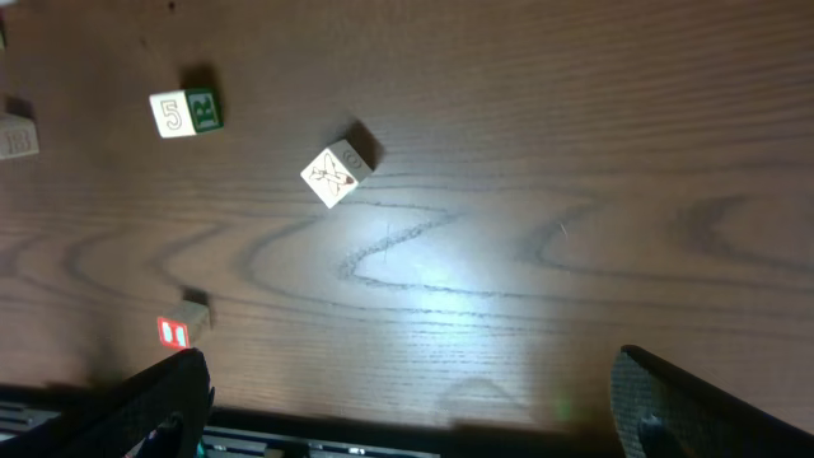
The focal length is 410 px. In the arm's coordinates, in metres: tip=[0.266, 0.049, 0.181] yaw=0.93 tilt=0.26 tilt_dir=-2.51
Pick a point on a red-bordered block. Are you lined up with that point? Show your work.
Red-bordered block: at (173, 335)
Going straight down, the gripper lands at: (477, 180)
Offset right in the image ≈ -0.252 m
Offset up in the image ≈ -0.151 m
Image right, in the arm's axes = (cos(yaw), sin(yaw)) = (cos(0.93), sin(0.93)) = (0.598, 0.802)
Image up, in the arm's axes = (-sin(yaw), cos(yaw)) = (-0.802, 0.598)
Move = offset right * image right + offset up * image up = -0.252 * (0.598, 0.802) + (-0.151) * (-0.802, 0.598) = (-0.030, -0.292) m
Target = tip + move = (0.266, 0.049) + (-0.030, -0.292) = (0.236, -0.243) m
Length of the move = sqrt((-0.030)^2 + (-0.292)^2) = 0.294 m
Lined up (within 0.02 m)? 0.294 >= 0.02, so no
